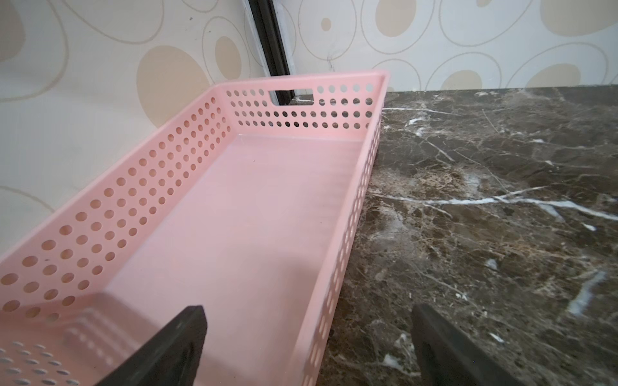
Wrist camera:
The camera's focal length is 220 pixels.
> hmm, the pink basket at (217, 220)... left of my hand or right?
I'm going with left.
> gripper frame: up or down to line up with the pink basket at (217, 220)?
The gripper should go down.
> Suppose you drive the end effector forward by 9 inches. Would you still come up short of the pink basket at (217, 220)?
No
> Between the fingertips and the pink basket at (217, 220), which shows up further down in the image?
In the image, the fingertips appear further down.
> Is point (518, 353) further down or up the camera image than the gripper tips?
Point (518, 353) is further down in the camera image.
